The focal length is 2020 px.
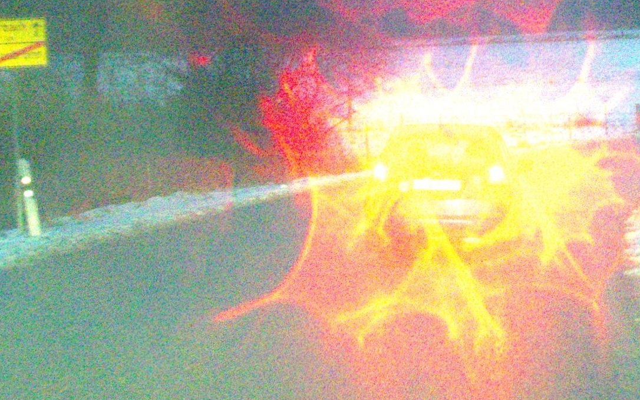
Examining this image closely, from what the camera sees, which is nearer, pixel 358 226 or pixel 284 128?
pixel 358 226

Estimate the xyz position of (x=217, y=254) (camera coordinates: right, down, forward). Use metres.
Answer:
(-1.12, 0.60, 22.31)

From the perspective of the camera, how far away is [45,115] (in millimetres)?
24923

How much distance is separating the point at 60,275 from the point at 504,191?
6.27 meters

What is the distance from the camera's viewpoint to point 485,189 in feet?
70.5

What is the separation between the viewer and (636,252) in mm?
23607

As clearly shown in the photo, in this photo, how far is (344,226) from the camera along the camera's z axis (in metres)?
21.7

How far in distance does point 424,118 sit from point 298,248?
6.38 feet

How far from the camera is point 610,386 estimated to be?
12.3 m

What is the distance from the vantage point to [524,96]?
70.4 ft

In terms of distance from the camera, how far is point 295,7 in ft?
169

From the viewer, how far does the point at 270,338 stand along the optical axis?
14.6 m

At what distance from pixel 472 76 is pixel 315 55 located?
2843cm

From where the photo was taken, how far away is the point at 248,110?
141 feet

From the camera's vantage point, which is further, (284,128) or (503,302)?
(284,128)

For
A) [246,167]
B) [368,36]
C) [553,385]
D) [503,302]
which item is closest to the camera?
[553,385]

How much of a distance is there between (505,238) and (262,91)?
22478 mm

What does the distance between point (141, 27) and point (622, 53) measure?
592 centimetres

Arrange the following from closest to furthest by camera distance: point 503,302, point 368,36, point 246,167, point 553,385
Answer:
point 553,385 < point 503,302 < point 246,167 < point 368,36

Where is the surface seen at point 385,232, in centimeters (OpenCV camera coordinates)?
(70, 35, 2167)

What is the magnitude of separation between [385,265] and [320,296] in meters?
3.79

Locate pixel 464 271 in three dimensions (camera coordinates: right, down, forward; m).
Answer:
(1.54, 0.76, 21.50)

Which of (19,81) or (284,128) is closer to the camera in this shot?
(19,81)
